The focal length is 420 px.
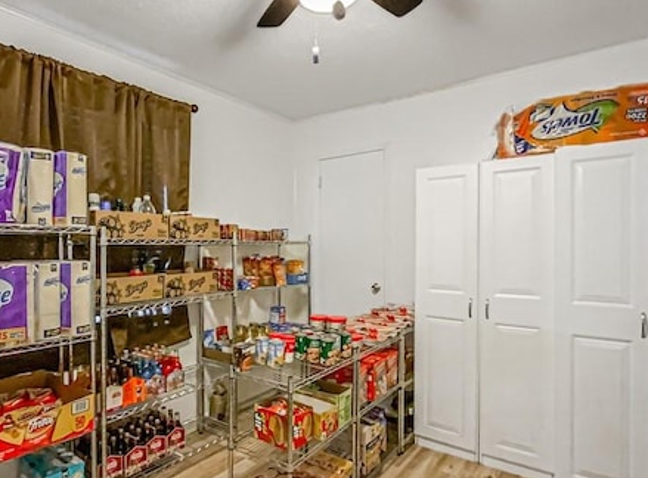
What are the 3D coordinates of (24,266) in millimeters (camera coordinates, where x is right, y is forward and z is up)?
(-1310, 1749, -121)

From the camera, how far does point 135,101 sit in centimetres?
260

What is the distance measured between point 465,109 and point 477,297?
1406mm

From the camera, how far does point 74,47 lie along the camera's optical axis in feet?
7.80

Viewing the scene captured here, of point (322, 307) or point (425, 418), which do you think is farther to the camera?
point (322, 307)

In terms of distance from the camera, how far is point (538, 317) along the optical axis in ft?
8.27

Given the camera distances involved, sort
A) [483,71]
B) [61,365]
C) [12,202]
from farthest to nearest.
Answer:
[483,71], [61,365], [12,202]

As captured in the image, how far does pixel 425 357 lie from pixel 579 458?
0.95 metres

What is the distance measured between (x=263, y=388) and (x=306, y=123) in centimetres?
251

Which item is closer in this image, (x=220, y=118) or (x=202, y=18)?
(x=202, y=18)

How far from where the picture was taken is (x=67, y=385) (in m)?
1.95

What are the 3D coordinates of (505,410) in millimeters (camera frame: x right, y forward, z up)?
(1082, 2597, -1045)

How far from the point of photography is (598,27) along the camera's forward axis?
2516mm

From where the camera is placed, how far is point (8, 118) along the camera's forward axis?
199 cm

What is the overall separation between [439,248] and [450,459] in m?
1.36

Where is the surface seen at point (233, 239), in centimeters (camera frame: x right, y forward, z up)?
(-63, 289, -1)

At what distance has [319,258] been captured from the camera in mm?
3933

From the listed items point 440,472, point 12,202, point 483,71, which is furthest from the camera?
point 483,71

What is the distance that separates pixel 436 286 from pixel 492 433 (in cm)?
95

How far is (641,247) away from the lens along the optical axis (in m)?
2.23

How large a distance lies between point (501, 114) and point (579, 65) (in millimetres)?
496

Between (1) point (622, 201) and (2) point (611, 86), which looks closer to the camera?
(1) point (622, 201)

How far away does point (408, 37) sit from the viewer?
8.33 feet
